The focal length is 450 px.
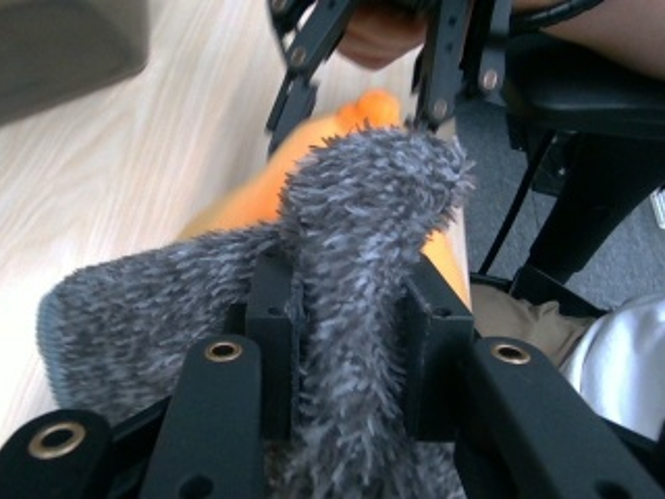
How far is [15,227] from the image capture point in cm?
23.5

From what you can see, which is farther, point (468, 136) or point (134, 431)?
point (468, 136)

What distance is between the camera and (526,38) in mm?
346

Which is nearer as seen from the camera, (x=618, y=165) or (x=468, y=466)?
(x=468, y=466)

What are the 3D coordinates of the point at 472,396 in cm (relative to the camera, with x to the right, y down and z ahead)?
(2.2, 2.3, 7.3)

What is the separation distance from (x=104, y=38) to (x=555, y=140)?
1489mm

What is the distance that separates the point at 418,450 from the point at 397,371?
0.58 inches

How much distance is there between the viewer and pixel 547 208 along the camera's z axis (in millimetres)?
1317

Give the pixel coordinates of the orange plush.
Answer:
(310, 142)

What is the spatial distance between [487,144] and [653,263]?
1.806 feet

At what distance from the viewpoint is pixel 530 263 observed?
555 mm

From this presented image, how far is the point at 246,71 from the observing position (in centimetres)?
34.6

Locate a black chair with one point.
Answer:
[616,136]

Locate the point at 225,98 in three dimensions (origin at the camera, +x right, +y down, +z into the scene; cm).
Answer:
(-7.9, -11.0, 32.5)

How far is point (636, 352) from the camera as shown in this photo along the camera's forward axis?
339 mm

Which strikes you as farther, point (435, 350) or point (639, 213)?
point (639, 213)

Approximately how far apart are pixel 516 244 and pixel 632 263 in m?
0.33

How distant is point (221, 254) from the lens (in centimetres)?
11.0

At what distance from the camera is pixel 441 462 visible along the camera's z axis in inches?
3.37
